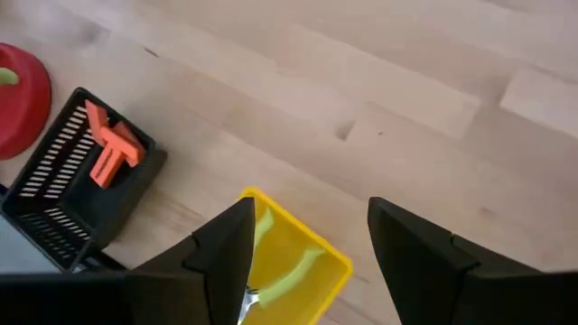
Which horizontal and vertical shift centers the end effector on the black basket at [69, 215]? No need to be exact. Reply in plain English.

Needs 266mm to the left and 123mm down to point at the black basket at [69, 215].

Is the yellow basket at [300, 307] less than 400mm away from the gripper tips or not? (Y/N)

Y

Along the approach axis, how far is the black basket at [69, 215] ahead of the jaws? No need to be exact. Tell me briefly.

It's 200mm.

